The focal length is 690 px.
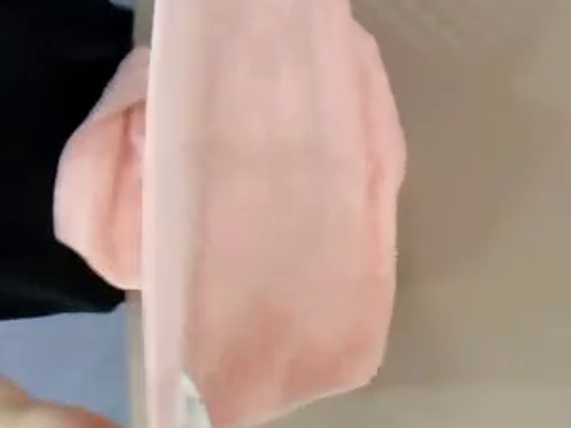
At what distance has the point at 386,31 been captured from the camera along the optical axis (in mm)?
644

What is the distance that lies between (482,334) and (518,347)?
3.5cm

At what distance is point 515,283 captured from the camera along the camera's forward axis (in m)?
0.577

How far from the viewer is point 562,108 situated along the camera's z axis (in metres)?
0.569

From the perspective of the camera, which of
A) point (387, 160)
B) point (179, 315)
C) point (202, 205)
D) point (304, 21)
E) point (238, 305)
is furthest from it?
point (387, 160)

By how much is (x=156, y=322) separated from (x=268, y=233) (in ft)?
0.485

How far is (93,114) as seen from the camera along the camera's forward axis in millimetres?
662

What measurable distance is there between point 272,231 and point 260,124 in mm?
67

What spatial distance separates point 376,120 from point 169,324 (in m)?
0.356

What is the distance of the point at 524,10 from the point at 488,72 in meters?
0.069

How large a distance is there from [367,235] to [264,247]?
16.9 cm

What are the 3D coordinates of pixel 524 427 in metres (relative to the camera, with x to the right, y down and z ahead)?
(0.211, 0.188, 0.563)

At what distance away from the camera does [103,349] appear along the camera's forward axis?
72.84 inches

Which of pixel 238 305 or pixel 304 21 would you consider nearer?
pixel 238 305

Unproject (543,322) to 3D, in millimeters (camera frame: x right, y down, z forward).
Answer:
(224, 92, 564)

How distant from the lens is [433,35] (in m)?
0.624

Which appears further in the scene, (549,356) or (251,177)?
(549,356)

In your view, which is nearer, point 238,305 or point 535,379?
point 238,305

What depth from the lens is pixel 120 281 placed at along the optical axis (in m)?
0.704

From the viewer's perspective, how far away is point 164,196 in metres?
0.296

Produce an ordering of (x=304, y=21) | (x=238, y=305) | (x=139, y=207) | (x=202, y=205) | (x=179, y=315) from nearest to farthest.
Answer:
(x=179, y=315) → (x=202, y=205) → (x=238, y=305) → (x=304, y=21) → (x=139, y=207)

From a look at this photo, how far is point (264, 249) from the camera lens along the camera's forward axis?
1.376 feet

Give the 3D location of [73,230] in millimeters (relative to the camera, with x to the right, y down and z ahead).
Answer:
(-221, 12, 694)
